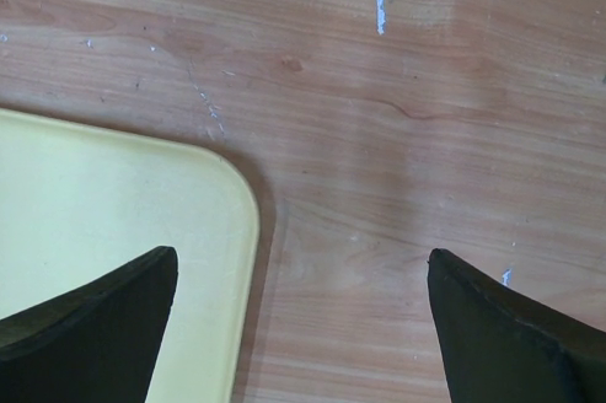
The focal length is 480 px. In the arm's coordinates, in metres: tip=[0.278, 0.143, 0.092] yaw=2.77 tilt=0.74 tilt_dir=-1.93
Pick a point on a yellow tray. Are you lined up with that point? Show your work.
Yellow tray: pixel (44, 204)
Going straight down, the gripper lands at: (309, 218)
Error right in the image ≈ -0.126 m
Error up in the image ≈ 0.007 m
Image right, in the arm's axes = (cos(yaw), sin(yaw)) = (cos(2.77), sin(2.77)) = (-0.932, 0.363)
Image up, in the arm's axes = (-sin(yaw), cos(yaw)) = (-0.363, -0.932)
Move = error right × image right + error up × image up = -0.126 × (-0.932, 0.363) + 0.007 × (-0.363, -0.932) = (0.115, -0.052) m
Goal = tip + move = (0.278, 0.143) + (0.115, -0.052) = (0.393, 0.091) m
Length of the move = √(0.115² + (-0.052)²) = 0.126 m
Lined up (within 0.02 m)? 0.126 ≥ 0.02, so no
